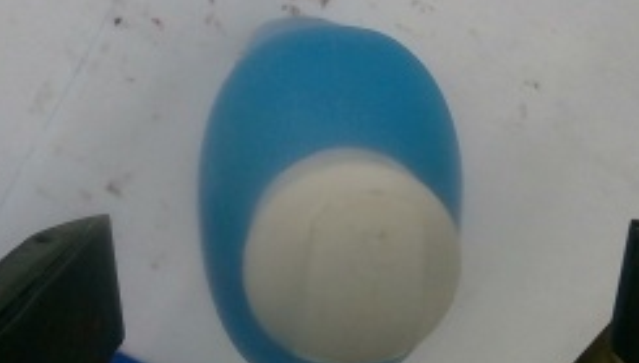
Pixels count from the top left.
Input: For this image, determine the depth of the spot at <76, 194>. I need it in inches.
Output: It's about 10.5 in away.
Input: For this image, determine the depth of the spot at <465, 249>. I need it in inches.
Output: It's about 11.6 in away.
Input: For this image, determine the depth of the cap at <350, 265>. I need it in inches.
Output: It's about 2.9 in away.
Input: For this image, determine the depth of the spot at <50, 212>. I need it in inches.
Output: It's about 10.6 in away.
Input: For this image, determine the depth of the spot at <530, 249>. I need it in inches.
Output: It's about 11.8 in away.
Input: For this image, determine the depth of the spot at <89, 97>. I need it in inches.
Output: It's about 10.1 in away.
